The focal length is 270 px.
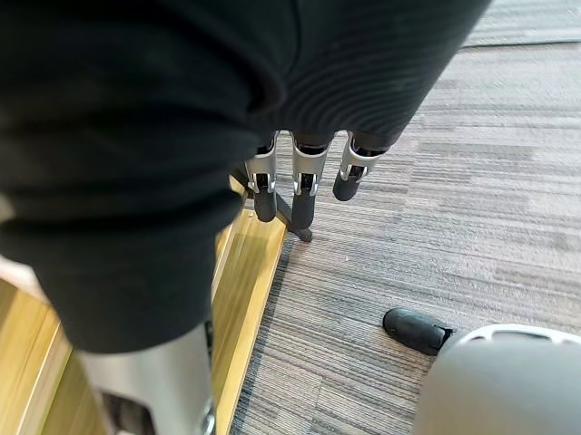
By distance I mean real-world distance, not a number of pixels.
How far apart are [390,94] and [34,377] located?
1.047ft

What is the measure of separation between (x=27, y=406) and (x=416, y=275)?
0.566 m

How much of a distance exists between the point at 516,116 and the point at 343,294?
504mm

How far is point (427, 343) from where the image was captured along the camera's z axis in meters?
0.478

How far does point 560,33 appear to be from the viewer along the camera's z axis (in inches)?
22.12

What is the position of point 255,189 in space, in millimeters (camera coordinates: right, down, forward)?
(-15, -20, 148)

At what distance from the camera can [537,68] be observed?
0.562 meters

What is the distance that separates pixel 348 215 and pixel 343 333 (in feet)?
0.830

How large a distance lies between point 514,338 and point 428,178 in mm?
464

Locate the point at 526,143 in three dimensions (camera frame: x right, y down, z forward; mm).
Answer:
(474, -161, 528)

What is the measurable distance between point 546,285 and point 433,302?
17.7cm

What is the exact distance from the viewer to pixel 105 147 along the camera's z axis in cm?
4.0

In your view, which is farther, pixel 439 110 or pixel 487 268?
pixel 439 110

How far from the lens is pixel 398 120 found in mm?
80

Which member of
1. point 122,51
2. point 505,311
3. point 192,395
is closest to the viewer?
point 122,51

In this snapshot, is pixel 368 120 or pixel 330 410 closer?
pixel 368 120

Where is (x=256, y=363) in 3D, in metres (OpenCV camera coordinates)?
(-0.058, 0.301, 0.599)

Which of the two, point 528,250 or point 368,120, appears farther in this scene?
point 528,250

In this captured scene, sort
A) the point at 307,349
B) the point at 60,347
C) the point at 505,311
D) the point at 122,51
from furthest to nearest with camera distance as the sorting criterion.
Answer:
1. the point at 307,349
2. the point at 505,311
3. the point at 60,347
4. the point at 122,51

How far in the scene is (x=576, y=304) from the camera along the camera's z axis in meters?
0.430

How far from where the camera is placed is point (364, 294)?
1.830 ft

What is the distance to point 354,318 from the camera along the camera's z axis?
0.552 metres

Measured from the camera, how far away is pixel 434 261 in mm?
527
